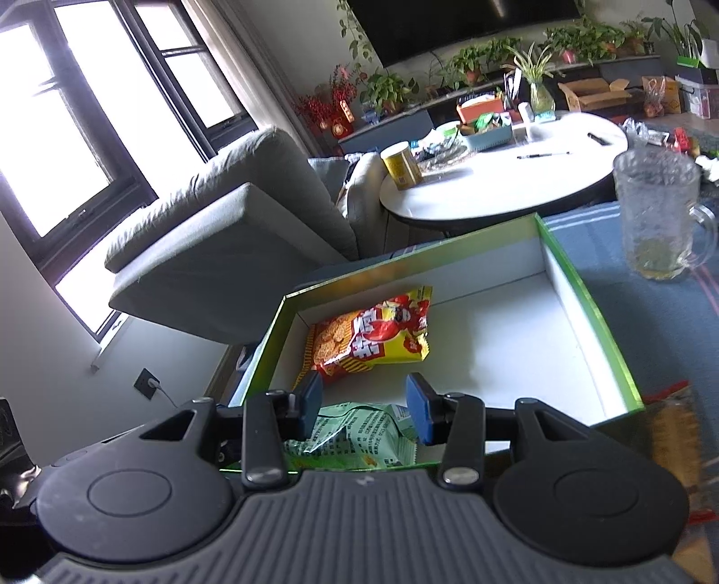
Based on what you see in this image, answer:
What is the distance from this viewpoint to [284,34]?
1.825 metres

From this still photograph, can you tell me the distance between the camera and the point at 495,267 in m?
0.298

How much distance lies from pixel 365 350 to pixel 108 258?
747mm

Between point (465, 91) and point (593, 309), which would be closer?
point (593, 309)

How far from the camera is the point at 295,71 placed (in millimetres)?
2018

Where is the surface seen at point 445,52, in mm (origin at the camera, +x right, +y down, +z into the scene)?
(576, -1706, 1793)

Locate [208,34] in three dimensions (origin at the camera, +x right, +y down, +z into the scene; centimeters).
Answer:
(-102.9, -178.6, 153.4)

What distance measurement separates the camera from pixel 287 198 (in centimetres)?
57.8

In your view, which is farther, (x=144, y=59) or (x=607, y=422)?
(x=144, y=59)

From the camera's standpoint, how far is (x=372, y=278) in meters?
0.323

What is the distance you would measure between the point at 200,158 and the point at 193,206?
53.49 inches

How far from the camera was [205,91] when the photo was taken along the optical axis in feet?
5.519

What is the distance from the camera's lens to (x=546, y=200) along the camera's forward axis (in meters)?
0.542

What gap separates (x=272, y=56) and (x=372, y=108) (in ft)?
2.893

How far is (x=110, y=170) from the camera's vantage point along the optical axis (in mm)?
1026

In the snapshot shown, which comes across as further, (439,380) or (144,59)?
(144,59)

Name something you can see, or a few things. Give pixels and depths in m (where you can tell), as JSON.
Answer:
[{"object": "glass mug", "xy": [659, 215]}, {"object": "red-and-yellow bag", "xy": [374, 338], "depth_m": 0.274}, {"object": "blue cloth", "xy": [651, 323]}]

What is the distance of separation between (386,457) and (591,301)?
0.493 ft
